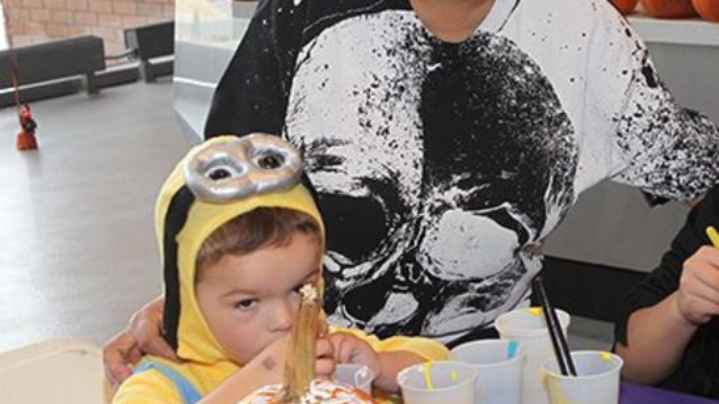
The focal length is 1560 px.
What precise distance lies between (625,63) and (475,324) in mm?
482

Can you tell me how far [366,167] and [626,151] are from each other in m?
0.43

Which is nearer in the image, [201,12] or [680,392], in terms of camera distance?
[680,392]

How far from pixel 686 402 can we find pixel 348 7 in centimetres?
83

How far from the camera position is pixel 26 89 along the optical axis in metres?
9.92

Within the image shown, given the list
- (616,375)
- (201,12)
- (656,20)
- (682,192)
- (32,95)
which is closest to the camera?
(616,375)

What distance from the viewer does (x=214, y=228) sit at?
191cm

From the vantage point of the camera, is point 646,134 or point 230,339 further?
point 646,134

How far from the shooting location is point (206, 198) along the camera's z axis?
1.89m

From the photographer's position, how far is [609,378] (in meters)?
1.77

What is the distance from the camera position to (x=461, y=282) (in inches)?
96.3

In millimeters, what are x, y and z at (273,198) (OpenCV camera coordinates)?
(-103, -4, 1912)

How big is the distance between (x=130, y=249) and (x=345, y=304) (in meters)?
4.13

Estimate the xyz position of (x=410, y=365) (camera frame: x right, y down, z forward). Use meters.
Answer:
(0.07, 0.21, 2.04)

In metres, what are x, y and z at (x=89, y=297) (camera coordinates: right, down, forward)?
(-0.98, 0.35, 5.89)

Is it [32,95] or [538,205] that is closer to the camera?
[538,205]

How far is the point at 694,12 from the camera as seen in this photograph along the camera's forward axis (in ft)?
14.1

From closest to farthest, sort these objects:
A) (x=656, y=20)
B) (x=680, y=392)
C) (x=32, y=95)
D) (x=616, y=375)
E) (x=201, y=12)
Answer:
1. (x=616, y=375)
2. (x=680, y=392)
3. (x=656, y=20)
4. (x=201, y=12)
5. (x=32, y=95)

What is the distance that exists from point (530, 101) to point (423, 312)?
1.22ft

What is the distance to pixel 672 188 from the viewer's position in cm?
249

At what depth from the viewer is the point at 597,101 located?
2502 millimetres

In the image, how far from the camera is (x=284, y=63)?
245 cm

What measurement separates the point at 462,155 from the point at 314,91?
0.82ft
